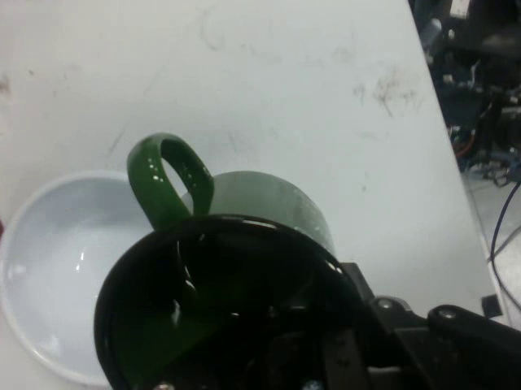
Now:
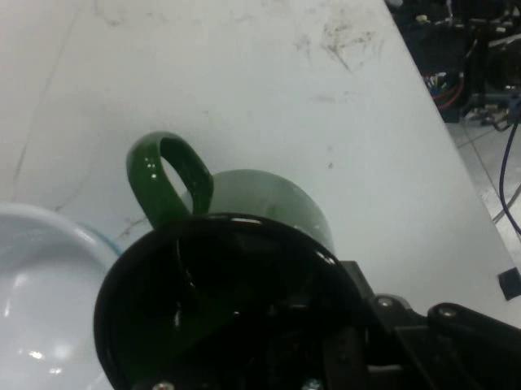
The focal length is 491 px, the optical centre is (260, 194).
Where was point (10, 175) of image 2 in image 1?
[106, 151]
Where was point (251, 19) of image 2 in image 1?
[322, 64]
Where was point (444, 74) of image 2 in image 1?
[459, 128]
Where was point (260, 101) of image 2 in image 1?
[317, 129]
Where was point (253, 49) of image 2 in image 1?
[319, 88]
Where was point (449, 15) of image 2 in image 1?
[472, 79]
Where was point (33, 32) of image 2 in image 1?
[148, 42]
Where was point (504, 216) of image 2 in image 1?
[490, 262]
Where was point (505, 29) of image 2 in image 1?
[517, 100]
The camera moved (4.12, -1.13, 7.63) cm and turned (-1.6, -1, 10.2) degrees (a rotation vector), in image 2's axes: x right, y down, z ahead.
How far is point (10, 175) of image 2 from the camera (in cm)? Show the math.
In image 1: (106, 151)
Lens distortion: small
With the camera's turn undone = (106, 151) rotated by (1.6, 1, -10.2) degrees = (109, 165)
Shift in x = 109 - 10 = 99 px
Pixels from centre = 109 - 260 = -151 px
Depth = (focal length * move right - pixels from centre * move ahead) / shift = (491 * 4.12 - (-151) * 7.63) / 99 = (2022.92 - (-1152.13)) / 99 = 3175.05 / 99 = 32.1 cm
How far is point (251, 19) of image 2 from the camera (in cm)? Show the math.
In image 1: (322, 64)
Lens distortion: small
With the camera's turn undone = (322, 64) rotated by (1.6, 1, -10.2) degrees = (306, 39)
Shift in x = 306 - 251 = 55 px
Pixels from centre = 306 - 260 = 46 px
Depth = (focal length * move right - pixels from centre * move ahead) / shift = (491 * 4.12 - 46 * 7.63) / 55 = (2022.92 - 350.98) / 55 = 1671.94 / 55 = 30.4 cm
